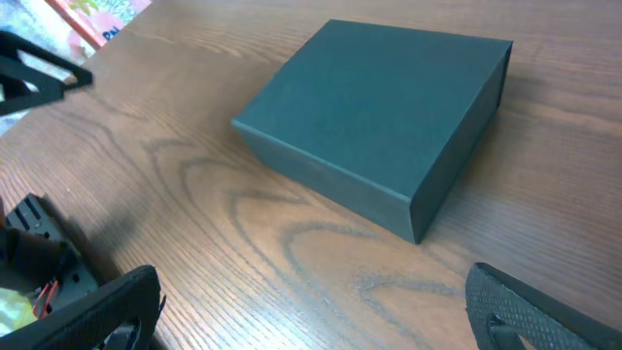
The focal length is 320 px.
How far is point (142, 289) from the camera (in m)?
0.09
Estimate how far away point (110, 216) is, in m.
0.45
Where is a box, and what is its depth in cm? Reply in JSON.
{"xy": [365, 120], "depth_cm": 26.5}
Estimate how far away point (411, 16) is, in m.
0.45
